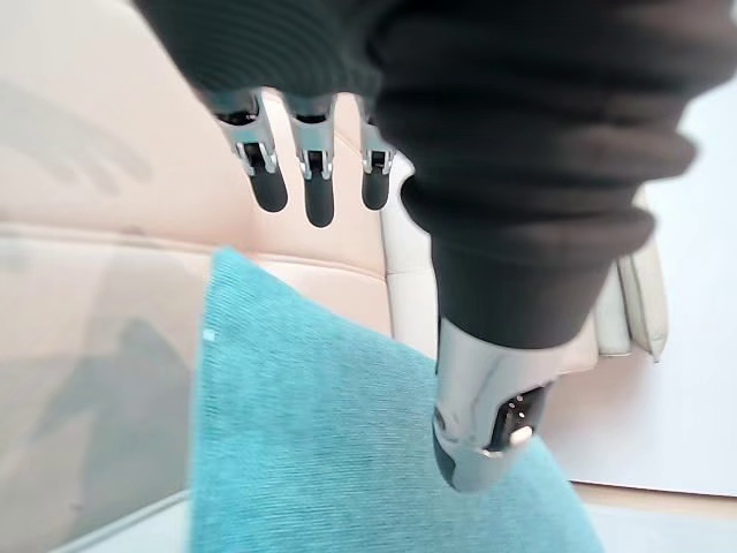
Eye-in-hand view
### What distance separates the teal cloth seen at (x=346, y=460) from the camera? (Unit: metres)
0.161 metres, roughly.

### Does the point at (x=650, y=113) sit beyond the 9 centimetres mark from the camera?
No

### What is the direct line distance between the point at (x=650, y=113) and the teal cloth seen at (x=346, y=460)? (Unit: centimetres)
I get 16.2 centimetres.

